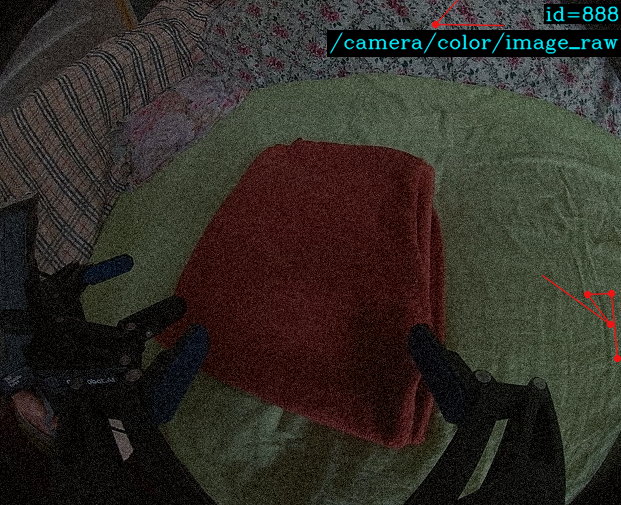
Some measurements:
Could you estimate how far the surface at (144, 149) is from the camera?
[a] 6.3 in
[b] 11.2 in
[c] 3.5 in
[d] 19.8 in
[d]
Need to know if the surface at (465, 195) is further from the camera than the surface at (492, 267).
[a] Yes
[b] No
[a]
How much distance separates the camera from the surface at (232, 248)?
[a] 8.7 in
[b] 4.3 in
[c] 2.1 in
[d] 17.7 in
[a]
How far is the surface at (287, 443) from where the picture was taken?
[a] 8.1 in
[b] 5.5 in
[b]
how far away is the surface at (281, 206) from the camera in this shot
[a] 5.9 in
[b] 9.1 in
[b]
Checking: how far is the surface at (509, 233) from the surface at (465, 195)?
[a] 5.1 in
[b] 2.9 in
[b]
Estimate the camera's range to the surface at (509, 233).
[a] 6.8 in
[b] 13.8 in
[a]
